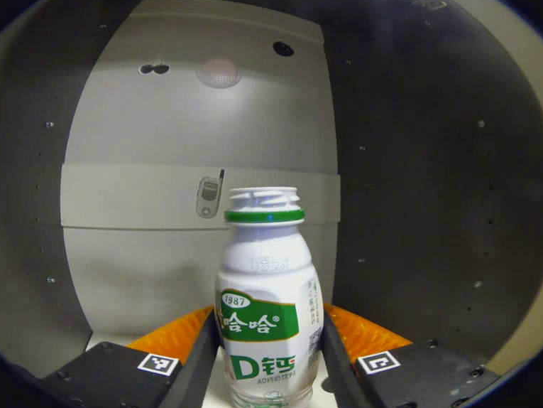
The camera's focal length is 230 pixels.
### Give the pixel coordinates of the small white bottle.
(267, 301)

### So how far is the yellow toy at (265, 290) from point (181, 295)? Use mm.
yellow toy not found

